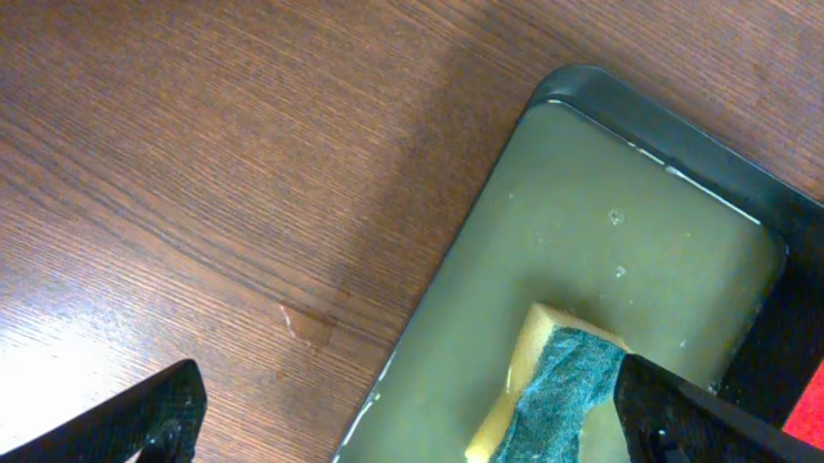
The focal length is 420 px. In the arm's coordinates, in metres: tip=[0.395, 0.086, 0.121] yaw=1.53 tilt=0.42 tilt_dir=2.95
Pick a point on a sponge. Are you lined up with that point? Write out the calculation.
Sponge: at (568, 355)
Where the gripper would land: (395, 285)
Error right in the picture ≈ 0.084 m
Error up in the picture ≈ -0.031 m
Picture right, in the arm's axes = (cos(yaw), sin(yaw)) = (cos(1.53), sin(1.53)) = (0.041, 0.999)
Picture up, in the arm's axes = (-sin(yaw), cos(yaw)) = (-0.999, 0.041)
Move = error right * picture right + error up * picture up = 0.084 * (0.041, 0.999) + (-0.031) * (-0.999, 0.041) = (0.034, 0.083) m
Goal = tip + move = (0.395, 0.086) + (0.034, 0.083) = (0.429, 0.169) m
Length of the move = sqrt(0.034^2 + 0.083^2) = 0.090 m
Lined up (within 0.02 m)? 0.090 >= 0.02, so no
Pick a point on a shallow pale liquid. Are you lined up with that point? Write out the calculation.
Shallow pale liquid: at (596, 238)
Where the gripper would land: (395, 285)
Error right in the picture ≈ 0.110 m
Error up in the picture ≈ 0.026 m
Picture right, in the arm's axes = (cos(yaw), sin(yaw)) = (cos(1.53), sin(1.53)) = (0.041, 0.999)
Picture up, in the arm's axes = (-sin(yaw), cos(yaw)) = (-0.999, 0.041)
Move = error right * picture right + error up * picture up = 0.110 * (0.041, 0.999) + 0.026 * (-0.999, 0.041) = (-0.021, 0.111) m
Goal = tip + move = (0.395, 0.086) + (-0.021, 0.111) = (0.374, 0.197) m
Length of the move = sqrt((-0.021)^2 + 0.111^2) = 0.113 m
Lined up (within 0.02 m)? 0.113 >= 0.02, so no
